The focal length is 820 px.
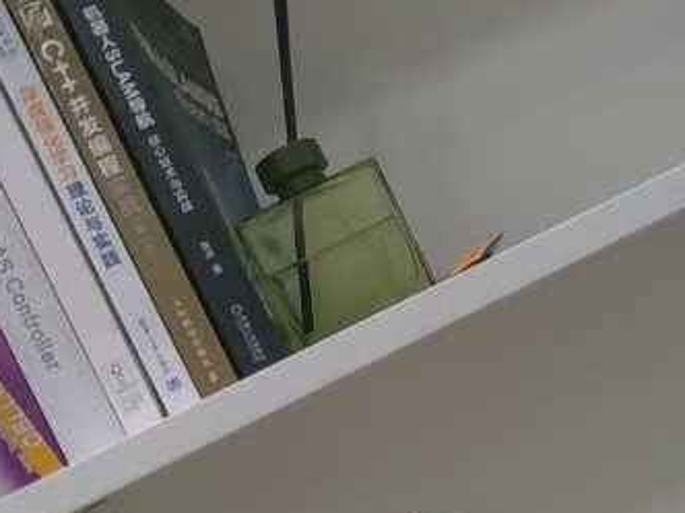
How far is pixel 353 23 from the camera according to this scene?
2.045 ft

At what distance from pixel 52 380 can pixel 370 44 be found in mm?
350

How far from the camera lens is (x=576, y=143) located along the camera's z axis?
2.012ft

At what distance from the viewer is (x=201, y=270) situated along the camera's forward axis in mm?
402

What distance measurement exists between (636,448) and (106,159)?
41.5 cm

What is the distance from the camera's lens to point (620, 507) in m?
0.569

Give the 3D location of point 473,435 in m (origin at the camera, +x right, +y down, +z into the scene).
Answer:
(0.094, 0.130, 0.575)

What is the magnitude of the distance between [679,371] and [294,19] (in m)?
0.386

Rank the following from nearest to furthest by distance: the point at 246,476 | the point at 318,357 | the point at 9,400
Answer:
1. the point at 318,357
2. the point at 9,400
3. the point at 246,476

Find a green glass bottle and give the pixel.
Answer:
[331, 235]

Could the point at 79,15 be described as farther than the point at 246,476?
No

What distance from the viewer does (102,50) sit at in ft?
1.376

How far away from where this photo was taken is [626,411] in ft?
1.904

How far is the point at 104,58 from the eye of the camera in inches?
16.49

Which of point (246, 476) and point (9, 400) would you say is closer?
point (9, 400)

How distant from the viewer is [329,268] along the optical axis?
0.465 meters

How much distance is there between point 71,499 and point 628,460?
406mm

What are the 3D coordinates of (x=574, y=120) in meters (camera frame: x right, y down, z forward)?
(0.174, -0.101, 0.616)
